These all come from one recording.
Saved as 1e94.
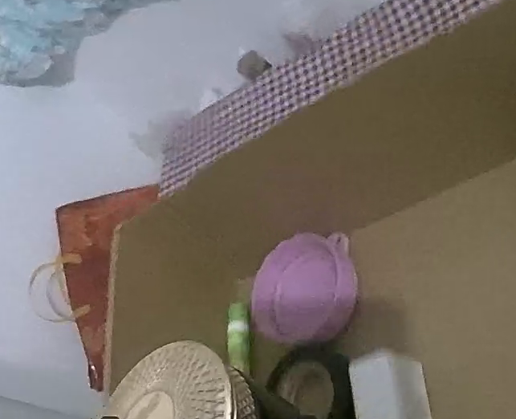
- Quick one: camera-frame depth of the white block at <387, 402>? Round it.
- 11 in.
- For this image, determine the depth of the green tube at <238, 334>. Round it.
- 16 in.
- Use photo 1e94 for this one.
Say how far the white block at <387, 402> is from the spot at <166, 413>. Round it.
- 6 in.
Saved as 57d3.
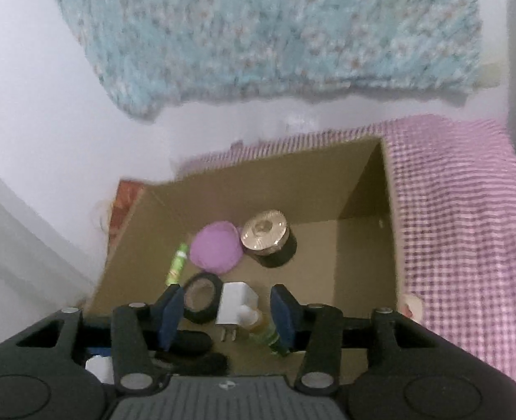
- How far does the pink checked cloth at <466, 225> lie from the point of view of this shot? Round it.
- 11 in.
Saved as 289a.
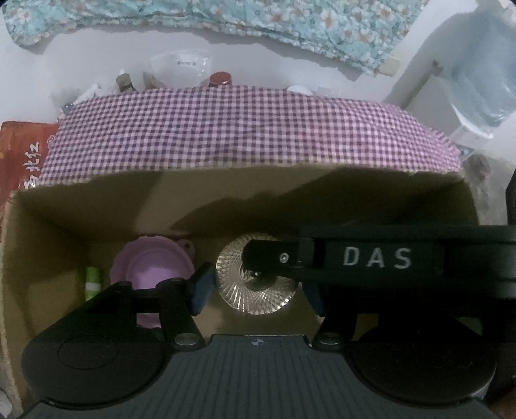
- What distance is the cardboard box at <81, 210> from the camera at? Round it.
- 5 in.
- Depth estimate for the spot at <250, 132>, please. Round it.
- 10 in.
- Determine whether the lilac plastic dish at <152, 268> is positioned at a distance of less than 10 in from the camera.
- Yes.
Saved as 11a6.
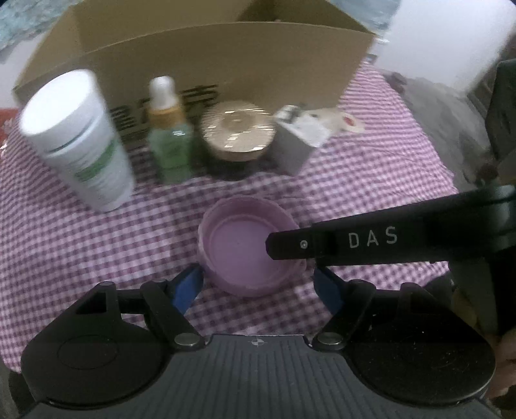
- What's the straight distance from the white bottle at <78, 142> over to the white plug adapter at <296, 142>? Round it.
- 6 in.
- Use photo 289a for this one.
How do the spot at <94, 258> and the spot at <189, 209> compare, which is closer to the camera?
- The spot at <189, 209>.
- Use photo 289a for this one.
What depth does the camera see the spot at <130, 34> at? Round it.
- 19 in.
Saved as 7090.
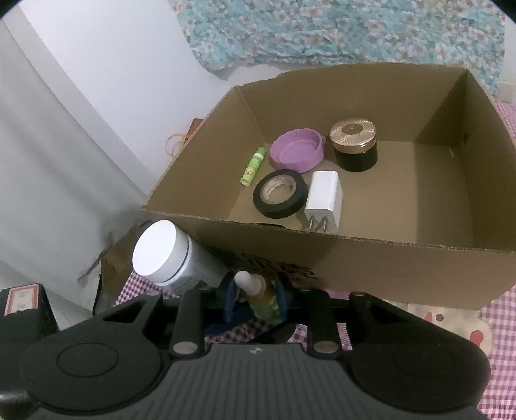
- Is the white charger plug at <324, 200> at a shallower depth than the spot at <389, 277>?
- No.
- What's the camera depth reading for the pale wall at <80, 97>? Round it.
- 22 in.
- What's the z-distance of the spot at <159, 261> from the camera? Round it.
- 7 in.
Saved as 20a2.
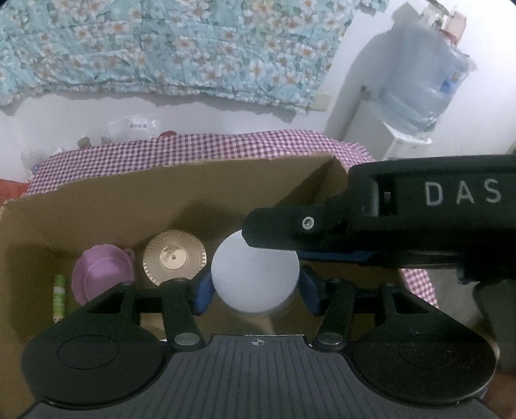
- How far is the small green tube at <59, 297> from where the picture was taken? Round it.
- 7 in.
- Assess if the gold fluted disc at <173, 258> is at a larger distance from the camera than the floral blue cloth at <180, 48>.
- No.
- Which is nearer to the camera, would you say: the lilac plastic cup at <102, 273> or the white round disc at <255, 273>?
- The white round disc.
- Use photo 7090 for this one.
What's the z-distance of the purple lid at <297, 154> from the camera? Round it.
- 12 in.
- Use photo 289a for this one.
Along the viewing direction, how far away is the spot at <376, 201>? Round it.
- 6 in.
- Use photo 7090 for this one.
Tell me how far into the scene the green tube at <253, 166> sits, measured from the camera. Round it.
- 13 in.
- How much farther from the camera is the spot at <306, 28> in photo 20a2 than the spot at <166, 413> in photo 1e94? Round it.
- 17 in.
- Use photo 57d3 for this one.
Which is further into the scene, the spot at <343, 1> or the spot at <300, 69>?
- The spot at <300, 69>.
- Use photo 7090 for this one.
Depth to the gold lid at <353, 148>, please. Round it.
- 9 in.
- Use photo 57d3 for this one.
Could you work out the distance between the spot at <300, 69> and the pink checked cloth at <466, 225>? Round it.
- 27 in.
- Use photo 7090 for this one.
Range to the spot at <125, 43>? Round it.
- 23 in.
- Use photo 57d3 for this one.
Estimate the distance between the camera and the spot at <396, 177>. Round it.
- 14 in.
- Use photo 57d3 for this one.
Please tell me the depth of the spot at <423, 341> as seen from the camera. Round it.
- 3 in.
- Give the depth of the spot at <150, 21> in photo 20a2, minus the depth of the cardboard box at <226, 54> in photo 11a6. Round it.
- 12 in.
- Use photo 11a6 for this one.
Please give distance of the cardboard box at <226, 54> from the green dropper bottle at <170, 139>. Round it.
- 3 in.
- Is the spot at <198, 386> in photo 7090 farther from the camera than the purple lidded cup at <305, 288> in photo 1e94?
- No.
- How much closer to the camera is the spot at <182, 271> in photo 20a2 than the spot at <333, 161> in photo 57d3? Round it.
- 5 in.
